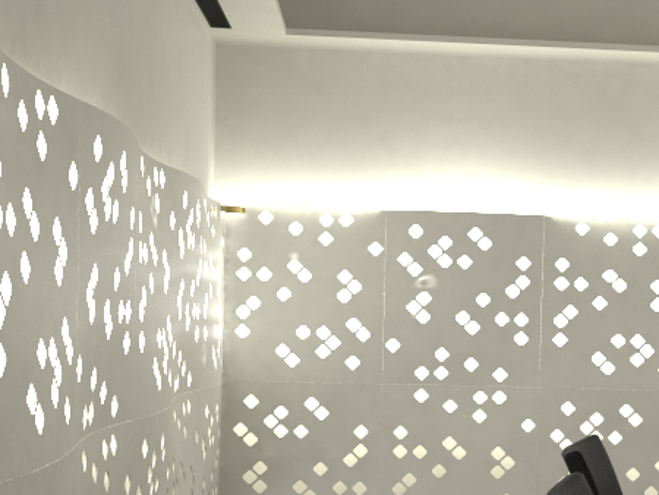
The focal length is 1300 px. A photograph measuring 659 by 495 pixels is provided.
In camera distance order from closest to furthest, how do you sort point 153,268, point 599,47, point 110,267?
point 110,267, point 153,268, point 599,47

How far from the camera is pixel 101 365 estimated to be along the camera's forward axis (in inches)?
111

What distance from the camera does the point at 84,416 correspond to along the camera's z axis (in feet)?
9.42

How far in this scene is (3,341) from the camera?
2.02m

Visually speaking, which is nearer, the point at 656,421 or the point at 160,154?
the point at 160,154

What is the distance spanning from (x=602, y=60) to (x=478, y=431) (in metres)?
1.51

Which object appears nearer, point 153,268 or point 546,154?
point 153,268

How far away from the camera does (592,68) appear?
5.05m

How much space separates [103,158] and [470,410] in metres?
2.52

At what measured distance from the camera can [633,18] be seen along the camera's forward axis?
5049 millimetres

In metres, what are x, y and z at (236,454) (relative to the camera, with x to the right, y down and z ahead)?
(-0.35, 0.77, 4.88)

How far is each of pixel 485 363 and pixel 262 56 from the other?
144 cm

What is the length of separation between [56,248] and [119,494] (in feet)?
2.72

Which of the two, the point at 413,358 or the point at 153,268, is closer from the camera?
the point at 153,268

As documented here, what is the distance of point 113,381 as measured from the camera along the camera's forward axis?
2.94 m

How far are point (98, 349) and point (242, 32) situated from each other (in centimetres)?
232

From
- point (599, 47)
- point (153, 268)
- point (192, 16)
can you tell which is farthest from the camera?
point (599, 47)

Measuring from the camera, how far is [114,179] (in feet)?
9.19

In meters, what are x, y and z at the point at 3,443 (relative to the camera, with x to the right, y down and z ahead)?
(-0.49, 0.30, 2.00)

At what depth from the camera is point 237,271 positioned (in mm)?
5049

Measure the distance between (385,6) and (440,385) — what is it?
146 centimetres

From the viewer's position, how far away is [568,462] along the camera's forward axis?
8.46ft

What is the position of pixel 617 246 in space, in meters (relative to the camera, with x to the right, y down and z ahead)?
(1.09, -0.01, 4.88)
